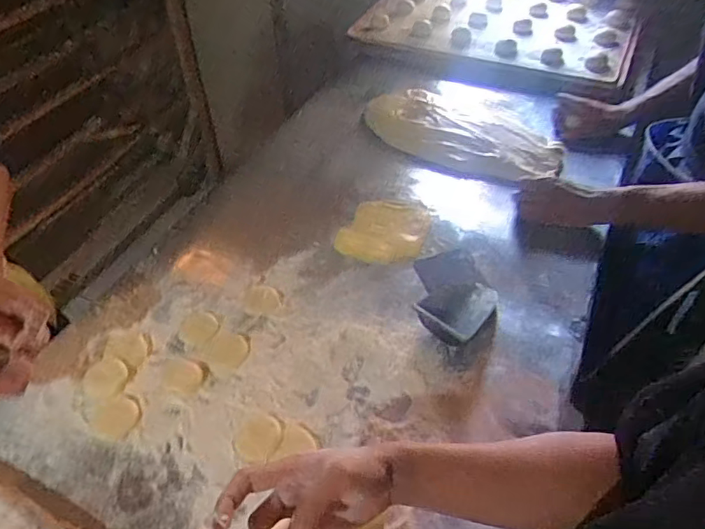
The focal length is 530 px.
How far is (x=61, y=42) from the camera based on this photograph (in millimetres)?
1816

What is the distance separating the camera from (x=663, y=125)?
97.0 cm

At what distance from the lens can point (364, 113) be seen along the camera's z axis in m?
1.088

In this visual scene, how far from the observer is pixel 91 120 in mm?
2110

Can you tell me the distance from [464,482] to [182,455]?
0.329 metres

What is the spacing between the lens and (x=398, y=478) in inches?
18.12

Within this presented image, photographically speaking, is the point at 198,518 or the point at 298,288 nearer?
the point at 198,518

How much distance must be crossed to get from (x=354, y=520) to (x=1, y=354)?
44.1 centimetres

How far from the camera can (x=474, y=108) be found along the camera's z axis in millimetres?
1135

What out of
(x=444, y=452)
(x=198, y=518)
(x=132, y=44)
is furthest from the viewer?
(x=132, y=44)

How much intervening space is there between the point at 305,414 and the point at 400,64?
34.85 inches

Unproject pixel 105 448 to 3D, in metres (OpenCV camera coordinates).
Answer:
(-0.287, 0.214, 0.614)

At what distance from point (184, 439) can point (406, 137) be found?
2.278ft

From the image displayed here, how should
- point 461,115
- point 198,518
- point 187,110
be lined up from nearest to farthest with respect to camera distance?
point 198,518, point 461,115, point 187,110

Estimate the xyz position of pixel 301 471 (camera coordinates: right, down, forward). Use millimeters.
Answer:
(-42, 168, 426)

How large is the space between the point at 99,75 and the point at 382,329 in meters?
1.769

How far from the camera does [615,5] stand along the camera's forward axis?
59.45 inches

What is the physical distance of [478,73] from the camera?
4.282 feet

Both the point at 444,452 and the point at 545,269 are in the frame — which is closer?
the point at 444,452

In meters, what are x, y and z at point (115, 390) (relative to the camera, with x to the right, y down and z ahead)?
(-0.295, 0.157, 0.654)

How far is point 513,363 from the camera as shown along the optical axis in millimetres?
687

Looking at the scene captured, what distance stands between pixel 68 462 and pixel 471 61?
46.79 inches

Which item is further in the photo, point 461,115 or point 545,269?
point 461,115
